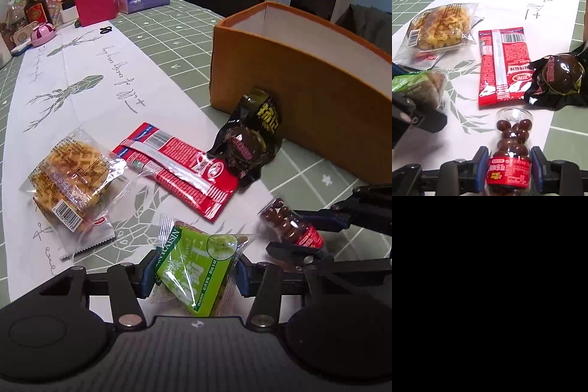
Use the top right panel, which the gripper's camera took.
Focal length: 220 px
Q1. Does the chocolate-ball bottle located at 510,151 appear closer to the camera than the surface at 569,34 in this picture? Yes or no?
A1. Yes.

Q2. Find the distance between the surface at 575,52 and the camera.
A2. That's 20.6 centimeters.

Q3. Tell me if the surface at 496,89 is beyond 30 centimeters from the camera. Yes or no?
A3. No.

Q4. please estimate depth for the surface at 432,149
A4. 18.5 centimeters, roughly.

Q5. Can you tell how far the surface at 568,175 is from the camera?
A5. Approximately 8.1 centimeters.

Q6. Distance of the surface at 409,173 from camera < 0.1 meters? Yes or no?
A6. Yes.

